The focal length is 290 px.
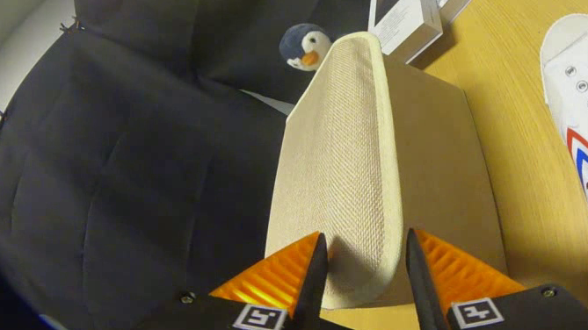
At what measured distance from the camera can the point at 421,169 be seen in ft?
0.62

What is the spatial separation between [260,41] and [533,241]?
1010 millimetres

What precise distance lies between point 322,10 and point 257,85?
19.13 inches

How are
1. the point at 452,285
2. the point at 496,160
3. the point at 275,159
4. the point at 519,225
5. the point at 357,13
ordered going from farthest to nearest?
the point at 275,159, the point at 357,13, the point at 496,160, the point at 519,225, the point at 452,285

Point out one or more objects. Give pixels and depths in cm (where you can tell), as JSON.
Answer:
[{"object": "wooden bench", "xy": [512, 50], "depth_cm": 22.9}, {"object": "penguin toy", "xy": [305, 48], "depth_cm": 51.1}, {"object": "beige storage box", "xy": [355, 163]}]

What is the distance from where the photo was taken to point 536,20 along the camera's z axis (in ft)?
0.63

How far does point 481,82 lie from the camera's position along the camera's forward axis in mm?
278

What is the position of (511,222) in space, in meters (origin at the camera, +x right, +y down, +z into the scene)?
(0.196, 0.072, 0.210)

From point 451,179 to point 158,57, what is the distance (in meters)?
1.20

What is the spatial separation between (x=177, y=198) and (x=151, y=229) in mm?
148

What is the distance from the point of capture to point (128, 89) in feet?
3.07

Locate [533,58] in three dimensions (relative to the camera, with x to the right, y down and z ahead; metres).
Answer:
(0.243, -0.120, 0.201)

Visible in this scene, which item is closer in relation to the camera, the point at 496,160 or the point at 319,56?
the point at 496,160

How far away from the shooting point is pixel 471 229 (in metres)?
0.19

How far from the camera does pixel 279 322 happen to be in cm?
7.5

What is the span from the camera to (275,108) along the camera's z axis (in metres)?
1.16

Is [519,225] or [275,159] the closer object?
[519,225]

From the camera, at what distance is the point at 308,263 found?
0.406ft
